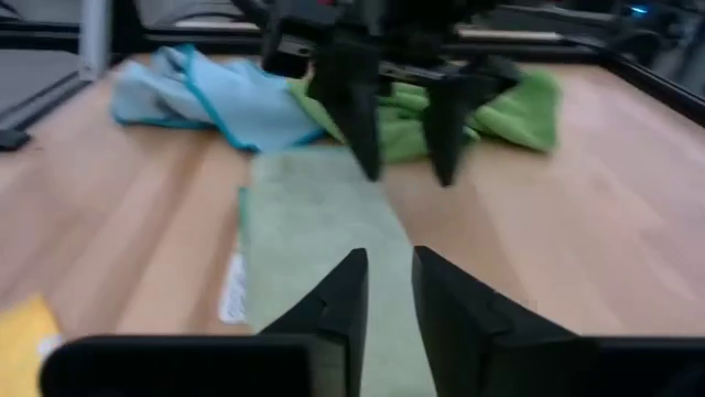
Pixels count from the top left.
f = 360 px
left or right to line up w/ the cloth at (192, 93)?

Left

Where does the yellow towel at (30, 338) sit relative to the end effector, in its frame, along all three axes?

Left by 6.8 inches, down by 2.8 inches and forward by 1.8 inches

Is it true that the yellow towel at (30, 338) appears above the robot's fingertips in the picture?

No

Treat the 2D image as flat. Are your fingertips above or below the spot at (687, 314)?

Above

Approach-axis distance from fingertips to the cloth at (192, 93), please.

Approximately 10.0 inches

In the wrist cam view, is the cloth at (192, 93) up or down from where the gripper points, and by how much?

Up by 1.3 inches

